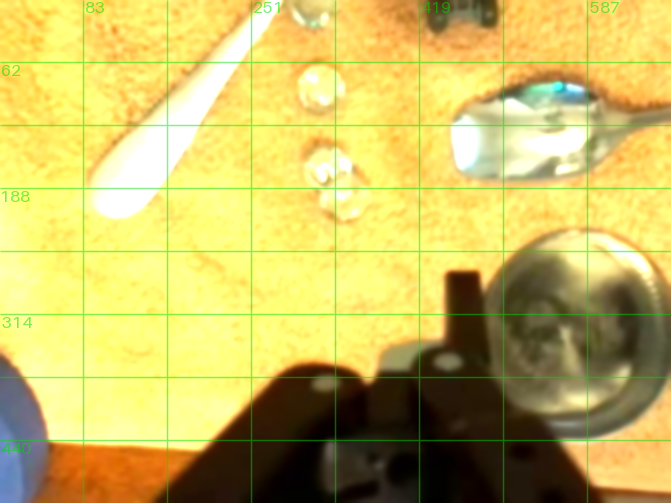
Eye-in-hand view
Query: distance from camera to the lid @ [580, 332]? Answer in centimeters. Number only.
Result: 17.6
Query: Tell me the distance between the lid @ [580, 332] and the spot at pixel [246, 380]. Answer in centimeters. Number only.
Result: 18.5
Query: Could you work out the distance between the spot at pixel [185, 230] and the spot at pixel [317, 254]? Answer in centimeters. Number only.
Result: 5.1
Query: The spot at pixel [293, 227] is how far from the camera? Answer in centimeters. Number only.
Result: 31.5
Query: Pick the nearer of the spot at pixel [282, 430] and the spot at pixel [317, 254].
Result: spot at pixel [282, 430]
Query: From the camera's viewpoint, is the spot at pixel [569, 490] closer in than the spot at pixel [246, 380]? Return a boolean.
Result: True
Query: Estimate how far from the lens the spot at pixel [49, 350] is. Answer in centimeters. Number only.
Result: 33.3
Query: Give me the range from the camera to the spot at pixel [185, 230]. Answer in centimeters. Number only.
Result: 31.8
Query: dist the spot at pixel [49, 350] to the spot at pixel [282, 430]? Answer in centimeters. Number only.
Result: 24.9
